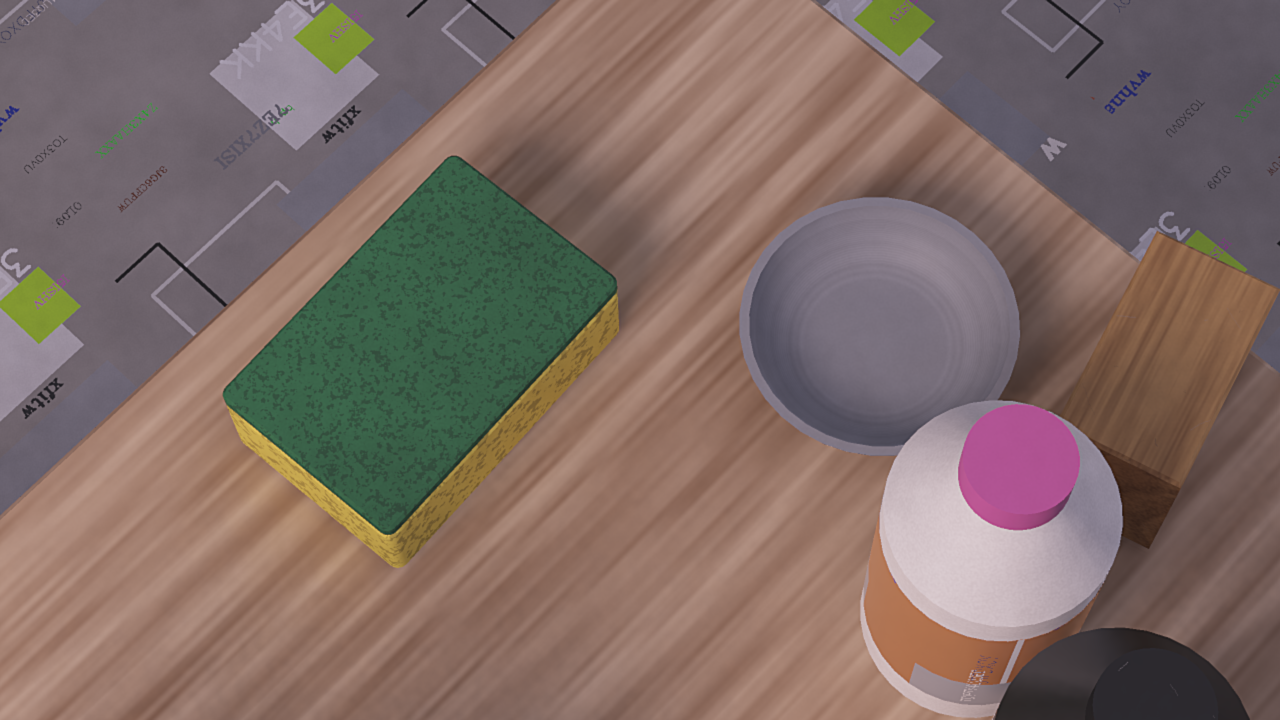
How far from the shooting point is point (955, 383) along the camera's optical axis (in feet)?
2.778

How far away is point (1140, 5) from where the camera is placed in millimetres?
1787

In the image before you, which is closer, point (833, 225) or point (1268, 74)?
point (833, 225)

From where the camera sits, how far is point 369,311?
0.822 meters

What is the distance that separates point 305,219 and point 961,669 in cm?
103.1

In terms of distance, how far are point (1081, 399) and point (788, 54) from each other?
17.5 cm

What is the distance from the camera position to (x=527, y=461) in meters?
0.844

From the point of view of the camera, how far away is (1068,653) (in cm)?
69.8

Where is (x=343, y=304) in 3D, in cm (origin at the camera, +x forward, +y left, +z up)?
(82.3, 9.0, 1.7)

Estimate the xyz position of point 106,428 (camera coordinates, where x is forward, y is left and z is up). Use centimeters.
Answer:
(85.0, 16.7, -2.1)

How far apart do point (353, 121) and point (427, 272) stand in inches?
37.45

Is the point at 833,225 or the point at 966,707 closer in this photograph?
the point at 966,707

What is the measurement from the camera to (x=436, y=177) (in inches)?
33.00

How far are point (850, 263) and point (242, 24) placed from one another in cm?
100.1

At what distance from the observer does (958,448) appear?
28.32 inches

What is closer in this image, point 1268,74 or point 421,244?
point 421,244

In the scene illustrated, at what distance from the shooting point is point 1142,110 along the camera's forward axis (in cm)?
175.8
